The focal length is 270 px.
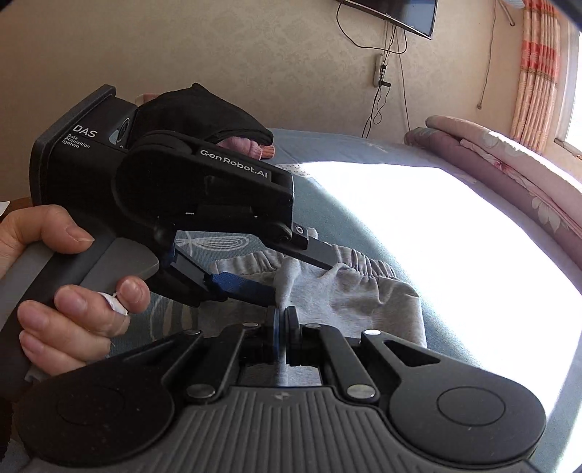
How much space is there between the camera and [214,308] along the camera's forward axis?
217 millimetres

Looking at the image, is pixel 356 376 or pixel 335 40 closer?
pixel 356 376

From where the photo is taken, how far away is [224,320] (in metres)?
0.21

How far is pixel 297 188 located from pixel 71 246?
380 mm

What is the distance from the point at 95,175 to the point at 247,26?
4.355 ft

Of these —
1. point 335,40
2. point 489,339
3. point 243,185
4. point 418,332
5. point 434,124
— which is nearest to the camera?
point 243,185

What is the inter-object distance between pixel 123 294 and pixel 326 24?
1.53m

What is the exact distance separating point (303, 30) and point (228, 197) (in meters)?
1.40

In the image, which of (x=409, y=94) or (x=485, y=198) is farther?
(x=409, y=94)

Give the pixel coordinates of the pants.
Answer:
(287, 276)

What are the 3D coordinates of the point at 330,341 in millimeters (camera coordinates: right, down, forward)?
(17, 32, 91)

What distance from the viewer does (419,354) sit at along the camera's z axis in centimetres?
7.4

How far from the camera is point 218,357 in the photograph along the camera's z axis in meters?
0.07

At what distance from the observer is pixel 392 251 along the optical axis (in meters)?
0.33

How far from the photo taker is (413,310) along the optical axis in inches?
7.97

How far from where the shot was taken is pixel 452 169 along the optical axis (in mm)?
779

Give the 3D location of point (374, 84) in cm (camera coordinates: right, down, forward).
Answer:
(53.9, -96.3, 130.0)

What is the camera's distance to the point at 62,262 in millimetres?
100
